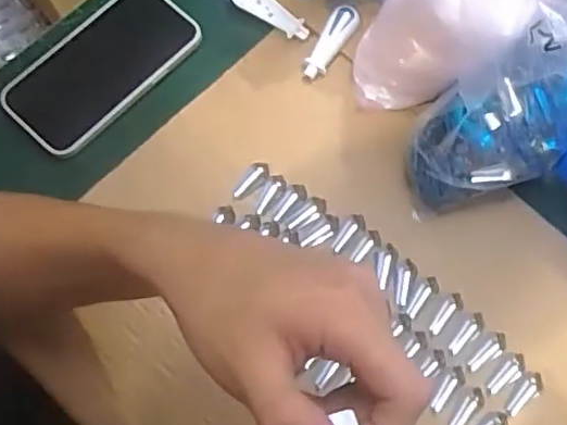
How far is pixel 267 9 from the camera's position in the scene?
22.65 inches

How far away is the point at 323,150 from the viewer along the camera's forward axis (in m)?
0.53

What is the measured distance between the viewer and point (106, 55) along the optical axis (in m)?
0.55

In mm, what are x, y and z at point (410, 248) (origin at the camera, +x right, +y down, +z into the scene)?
(102, 29, 517)

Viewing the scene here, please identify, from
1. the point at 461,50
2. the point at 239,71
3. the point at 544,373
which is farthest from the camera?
the point at 239,71

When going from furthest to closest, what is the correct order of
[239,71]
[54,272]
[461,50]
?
[239,71] → [461,50] → [54,272]

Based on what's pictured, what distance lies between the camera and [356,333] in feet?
0.78

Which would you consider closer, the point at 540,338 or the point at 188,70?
the point at 540,338

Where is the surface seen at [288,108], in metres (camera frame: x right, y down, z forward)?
(0.004, -0.089, 0.547)

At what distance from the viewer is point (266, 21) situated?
57.7cm

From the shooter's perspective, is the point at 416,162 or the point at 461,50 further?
the point at 416,162

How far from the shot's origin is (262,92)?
552mm

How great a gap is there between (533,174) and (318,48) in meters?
0.21

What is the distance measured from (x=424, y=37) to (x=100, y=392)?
0.35 m

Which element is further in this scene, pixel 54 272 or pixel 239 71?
pixel 239 71

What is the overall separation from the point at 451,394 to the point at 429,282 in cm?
8.4

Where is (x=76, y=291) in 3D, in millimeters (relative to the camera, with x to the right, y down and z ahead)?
(-119, 46, 382)

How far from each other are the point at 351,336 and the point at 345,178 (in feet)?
0.97

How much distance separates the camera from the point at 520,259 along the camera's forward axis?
0.52m

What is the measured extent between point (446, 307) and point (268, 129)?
204 millimetres

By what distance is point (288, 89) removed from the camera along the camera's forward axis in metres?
0.55

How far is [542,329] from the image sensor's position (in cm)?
50.6

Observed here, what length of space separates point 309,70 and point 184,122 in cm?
11.5
